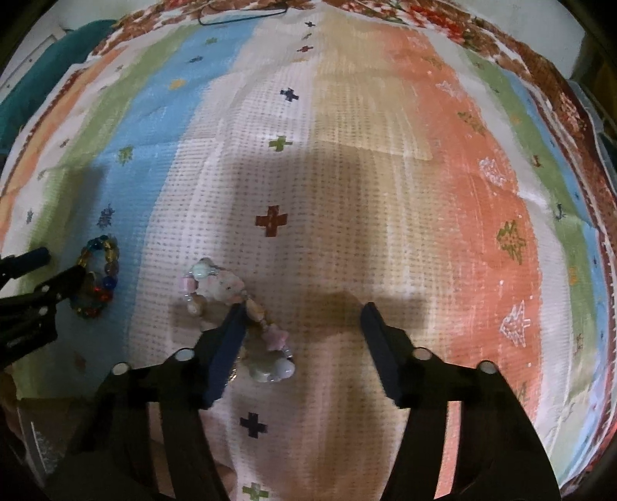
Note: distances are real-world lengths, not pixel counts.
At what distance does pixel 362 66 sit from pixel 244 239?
230mm

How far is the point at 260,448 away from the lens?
0.309 feet

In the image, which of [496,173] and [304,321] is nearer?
[304,321]

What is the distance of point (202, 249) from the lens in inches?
5.05

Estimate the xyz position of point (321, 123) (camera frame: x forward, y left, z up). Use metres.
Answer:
(0.160, -0.010, 0.097)

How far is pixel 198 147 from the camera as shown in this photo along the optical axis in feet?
0.495

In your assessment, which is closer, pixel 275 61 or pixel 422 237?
pixel 422 237

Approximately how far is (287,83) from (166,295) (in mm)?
194

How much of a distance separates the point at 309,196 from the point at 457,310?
11.7 cm

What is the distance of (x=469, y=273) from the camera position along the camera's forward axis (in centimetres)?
13.1

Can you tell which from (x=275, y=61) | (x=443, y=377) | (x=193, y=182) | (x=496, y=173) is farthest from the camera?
(x=275, y=61)

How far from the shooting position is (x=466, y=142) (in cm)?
17.0

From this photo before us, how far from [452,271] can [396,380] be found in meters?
0.094

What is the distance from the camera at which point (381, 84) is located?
18.6 centimetres

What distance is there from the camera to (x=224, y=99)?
6.55 inches

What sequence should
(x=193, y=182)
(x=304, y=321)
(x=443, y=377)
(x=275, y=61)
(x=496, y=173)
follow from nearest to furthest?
(x=443, y=377)
(x=304, y=321)
(x=193, y=182)
(x=496, y=173)
(x=275, y=61)

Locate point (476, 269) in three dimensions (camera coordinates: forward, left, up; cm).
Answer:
(13.3, -11.6, -1.2)

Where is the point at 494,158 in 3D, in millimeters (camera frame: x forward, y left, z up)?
(169, -187, 93)

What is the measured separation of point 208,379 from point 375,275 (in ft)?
0.322

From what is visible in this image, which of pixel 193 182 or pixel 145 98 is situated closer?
pixel 193 182

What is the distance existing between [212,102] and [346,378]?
0.229 meters

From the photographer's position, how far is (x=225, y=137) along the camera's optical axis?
0.153 m

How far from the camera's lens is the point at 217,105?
16.4 centimetres
